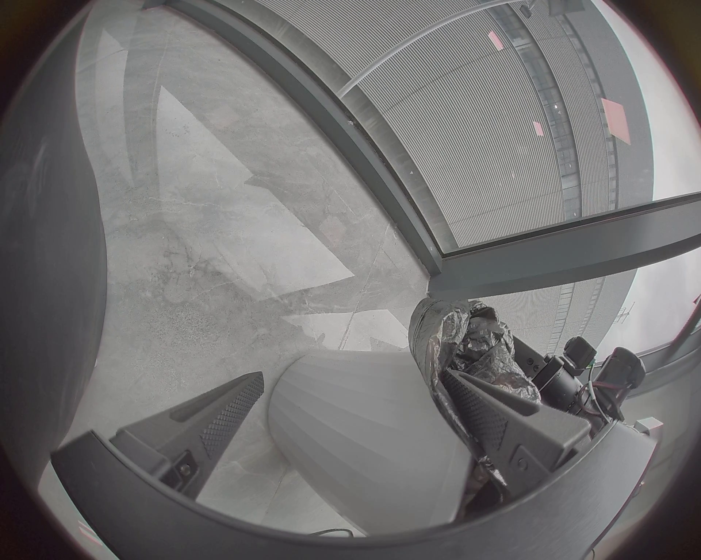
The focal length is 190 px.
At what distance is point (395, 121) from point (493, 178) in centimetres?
25.6

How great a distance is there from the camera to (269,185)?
0.255 m

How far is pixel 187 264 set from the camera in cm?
17.2

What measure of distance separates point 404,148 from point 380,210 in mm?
158

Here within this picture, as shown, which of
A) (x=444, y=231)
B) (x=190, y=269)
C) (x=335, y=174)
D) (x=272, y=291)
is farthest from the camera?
(x=444, y=231)

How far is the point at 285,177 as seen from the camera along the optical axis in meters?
0.278

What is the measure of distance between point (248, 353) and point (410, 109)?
1.684 feet

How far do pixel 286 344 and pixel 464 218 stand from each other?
0.514m

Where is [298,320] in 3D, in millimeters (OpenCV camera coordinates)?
(-76, 59, 271)

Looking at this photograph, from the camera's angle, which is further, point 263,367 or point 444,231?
point 444,231

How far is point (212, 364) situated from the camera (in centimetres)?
17.7

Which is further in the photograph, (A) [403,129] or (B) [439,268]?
(B) [439,268]

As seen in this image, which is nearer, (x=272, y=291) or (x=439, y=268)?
(x=272, y=291)

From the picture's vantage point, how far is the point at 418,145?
348 millimetres

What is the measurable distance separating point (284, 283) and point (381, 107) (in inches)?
15.79

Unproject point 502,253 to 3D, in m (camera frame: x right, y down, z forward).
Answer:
(0.434, -0.076, 0.449)

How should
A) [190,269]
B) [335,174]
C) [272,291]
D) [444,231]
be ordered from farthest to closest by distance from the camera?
[444,231]
[335,174]
[272,291]
[190,269]

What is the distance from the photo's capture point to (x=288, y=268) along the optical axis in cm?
26.7

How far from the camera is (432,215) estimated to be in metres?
0.478

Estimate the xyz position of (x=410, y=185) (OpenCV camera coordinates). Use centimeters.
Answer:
(15.1, -23.8, 43.3)

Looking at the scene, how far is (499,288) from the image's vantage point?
43.5 centimetres

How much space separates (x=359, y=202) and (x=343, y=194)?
1.86 inches

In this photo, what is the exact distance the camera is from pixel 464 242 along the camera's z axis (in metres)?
0.507
